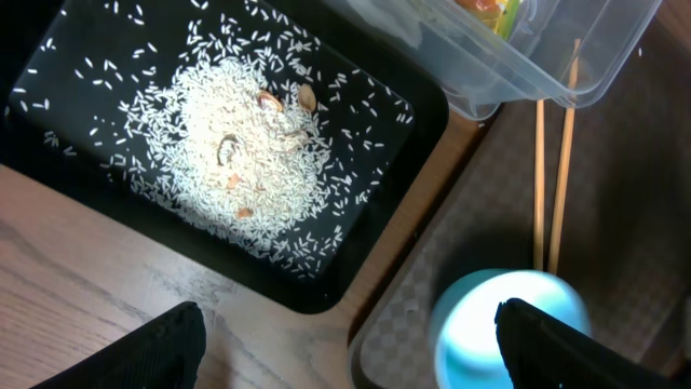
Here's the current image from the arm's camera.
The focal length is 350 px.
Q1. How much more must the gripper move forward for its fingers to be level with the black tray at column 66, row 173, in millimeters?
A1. 147 millimeters.

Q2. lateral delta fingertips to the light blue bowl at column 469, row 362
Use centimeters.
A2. Approximately 10.7 centimeters to the right.

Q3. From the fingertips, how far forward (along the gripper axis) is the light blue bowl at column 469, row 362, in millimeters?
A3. That'd be 139 millimeters.

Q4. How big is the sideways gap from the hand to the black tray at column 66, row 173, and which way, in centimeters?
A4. Best guess: 19.1 centimeters to the left.

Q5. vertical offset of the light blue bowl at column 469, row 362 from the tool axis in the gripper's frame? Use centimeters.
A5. It's 19.3 centimeters down in the gripper's frame.

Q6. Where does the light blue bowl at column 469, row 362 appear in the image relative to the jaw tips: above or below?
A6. The light blue bowl at column 469, row 362 appears below the jaw tips in the image.

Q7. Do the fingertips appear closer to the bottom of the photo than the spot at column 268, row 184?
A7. Yes.

